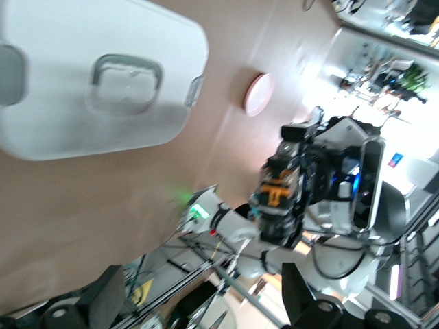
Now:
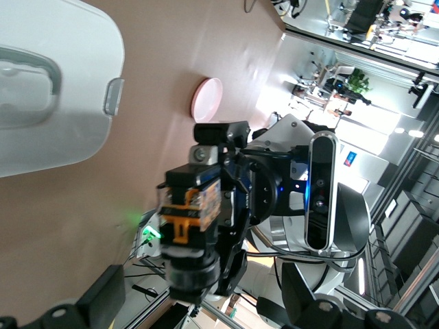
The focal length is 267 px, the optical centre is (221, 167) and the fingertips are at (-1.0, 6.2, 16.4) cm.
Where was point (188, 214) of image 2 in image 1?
[281, 186]
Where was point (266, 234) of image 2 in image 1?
[316, 216]
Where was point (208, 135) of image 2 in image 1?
[292, 135]
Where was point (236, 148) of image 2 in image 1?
[306, 145]
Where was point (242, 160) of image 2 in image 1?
[309, 154]
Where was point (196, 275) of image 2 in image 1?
[277, 228]
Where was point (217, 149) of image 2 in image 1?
[298, 145]
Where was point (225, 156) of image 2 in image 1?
[302, 150]
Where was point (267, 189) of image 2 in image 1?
[323, 178]
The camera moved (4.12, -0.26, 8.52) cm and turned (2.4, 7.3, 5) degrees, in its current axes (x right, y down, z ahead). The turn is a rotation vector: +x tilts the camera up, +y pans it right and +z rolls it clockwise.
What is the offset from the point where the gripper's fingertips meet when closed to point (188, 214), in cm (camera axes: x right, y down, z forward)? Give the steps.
Same point in image 1: (281, 186)
Lens distortion: small
With the camera's turn undone = (281, 186) rotated by (-2.4, -7.3, -5) degrees = (248, 193)
Disparity in x = 248 - 188 = 60 px
Pixels from centre = 248 - 221 = 27 px
Depth = (focal length · move right - pixels from centre · move ahead) / disparity = (267 · 4.12 - 27 · 8.52) / 60 = (1100.04 - 230.04) / 60 = 870 / 60 = 14.5 cm
Right of the camera = (x - centre x) · depth / focal length = (188 - 221) · 14.5 / 267 = -1.8 cm
Down from the camera = (y - centre y) · depth / focal length = (214 - 167) · 14.5 / 267 = 2.6 cm
Offset = (right, down, depth) - fingertips = (-1.8, 2.6, 14.5) - (-1.0, 6.2, 16.4) = (-0.8, -3.6, -1.9) cm
Between the fingers? no
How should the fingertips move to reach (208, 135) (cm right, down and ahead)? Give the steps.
Same point in image 1: (292, 135)
Lens distortion: small
With the camera's turn undone = (292, 135) rotated by (-2.4, -7.3, -5) degrees = (254, 143)
Disparity in x = 254 - 208 = 46 px
Pixels from centre = 254 - 221 = 33 px
Depth = (focal length · move right - pixels from centre · move ahead) / disparity = (267 · 4.12 - 33 · 8.52) / 46 = (1100.04 - 281.16) / 46 = 818.88 / 46 = 17.8 cm
Right of the camera = (x - centre x) · depth / focal length = (208 - 221) · 17.8 / 267 = -0.9 cm
Down from the camera = (y - centre y) · depth / focal length = (135 - 167) · 17.8 / 267 = -2.1 cm
Offset = (right, down, depth) - fingertips = (-0.9, -2.1, 17.8) - (-1.0, 6.2, 16.4) = (0.1, -8.3, 1.4) cm
Between the fingers? no
